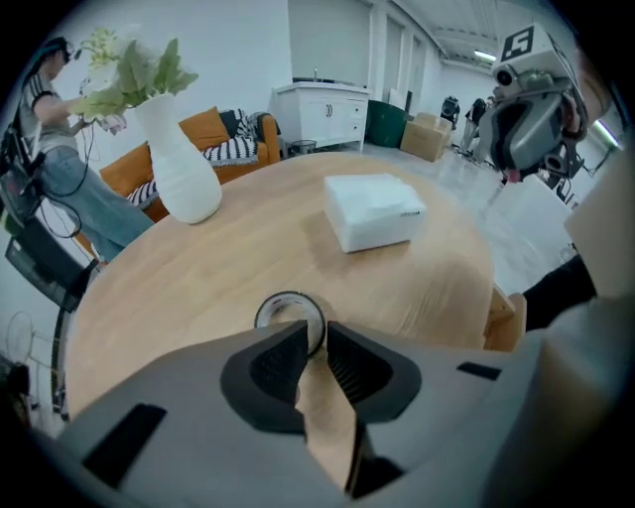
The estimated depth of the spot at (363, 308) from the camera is 5.1 in.
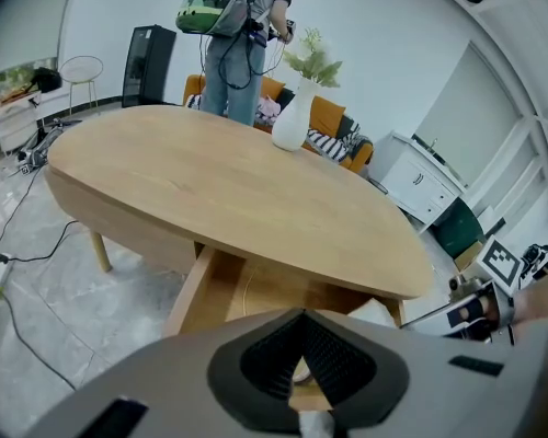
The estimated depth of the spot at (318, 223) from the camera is 10.1 in.
